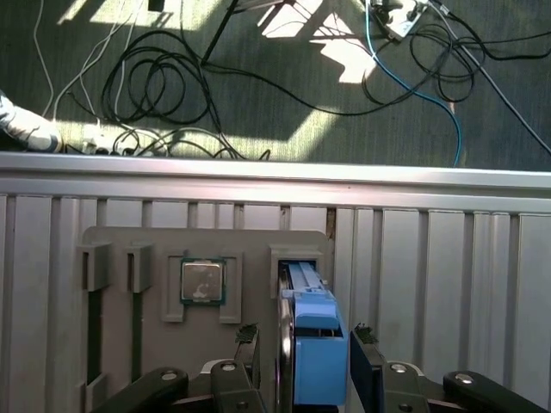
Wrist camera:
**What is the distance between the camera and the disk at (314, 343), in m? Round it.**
0.13 metres

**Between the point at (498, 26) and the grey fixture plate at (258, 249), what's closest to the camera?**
The grey fixture plate at (258, 249)

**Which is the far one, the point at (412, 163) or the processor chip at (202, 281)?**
The point at (412, 163)

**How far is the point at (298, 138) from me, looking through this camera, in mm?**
1123 millimetres

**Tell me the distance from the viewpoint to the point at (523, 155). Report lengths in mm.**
1112 millimetres

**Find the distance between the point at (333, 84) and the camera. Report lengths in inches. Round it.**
44 inches

